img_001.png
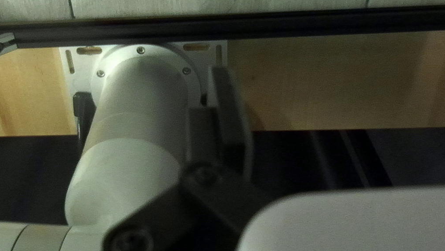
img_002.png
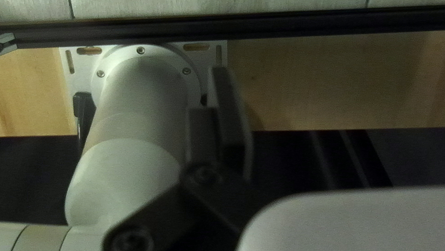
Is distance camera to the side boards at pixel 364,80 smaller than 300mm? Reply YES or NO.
NO.

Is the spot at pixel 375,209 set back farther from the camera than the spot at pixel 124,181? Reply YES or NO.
NO.

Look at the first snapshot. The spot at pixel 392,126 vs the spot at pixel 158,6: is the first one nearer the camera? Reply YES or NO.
NO.

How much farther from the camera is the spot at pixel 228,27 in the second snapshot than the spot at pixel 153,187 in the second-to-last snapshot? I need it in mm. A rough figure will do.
137

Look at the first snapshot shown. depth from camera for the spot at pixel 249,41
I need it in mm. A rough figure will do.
502

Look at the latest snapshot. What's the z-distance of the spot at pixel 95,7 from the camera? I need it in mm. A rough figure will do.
477

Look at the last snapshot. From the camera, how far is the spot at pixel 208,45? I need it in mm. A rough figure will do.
501

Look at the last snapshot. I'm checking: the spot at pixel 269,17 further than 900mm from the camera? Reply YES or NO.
NO.

